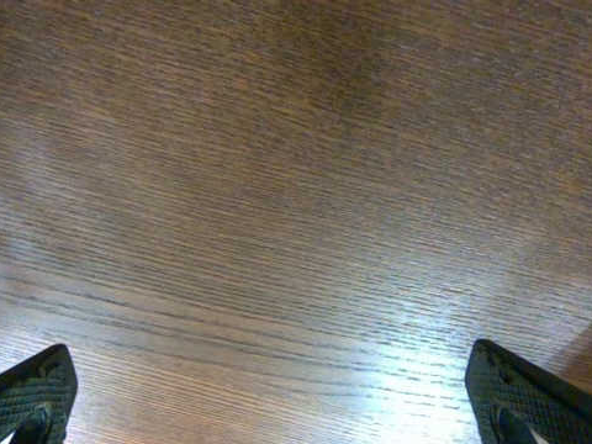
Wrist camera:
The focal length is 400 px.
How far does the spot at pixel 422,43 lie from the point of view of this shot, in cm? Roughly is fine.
Approx. 12 centimetres.
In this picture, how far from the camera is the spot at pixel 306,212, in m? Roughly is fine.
Approx. 0.14 metres.
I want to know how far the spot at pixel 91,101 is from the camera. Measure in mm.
Approx. 131 millimetres.
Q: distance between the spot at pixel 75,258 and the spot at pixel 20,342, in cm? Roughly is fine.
Approx. 6 centimetres.
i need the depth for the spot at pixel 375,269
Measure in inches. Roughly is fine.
Approx. 6 inches.
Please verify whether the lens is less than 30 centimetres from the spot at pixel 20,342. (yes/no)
Yes.
